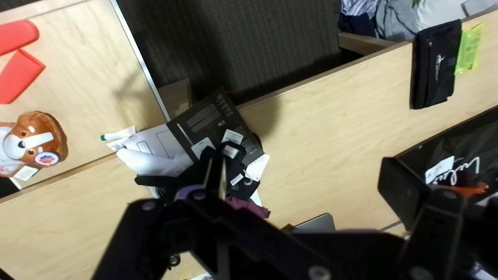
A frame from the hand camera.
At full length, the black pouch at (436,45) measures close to 6.5 in.
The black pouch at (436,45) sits 22.4 in from the camera.
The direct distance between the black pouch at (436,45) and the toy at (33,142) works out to 30.9 in.
